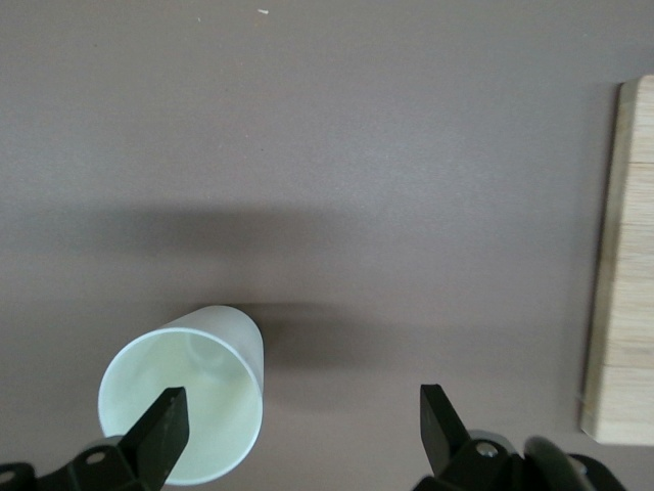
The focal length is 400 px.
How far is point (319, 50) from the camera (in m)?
0.241
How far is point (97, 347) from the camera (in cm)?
25.8
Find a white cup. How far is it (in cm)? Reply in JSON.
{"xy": [207, 352], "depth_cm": 25.9}
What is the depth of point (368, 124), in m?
0.247
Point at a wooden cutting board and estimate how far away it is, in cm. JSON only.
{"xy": [618, 398], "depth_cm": 25.8}
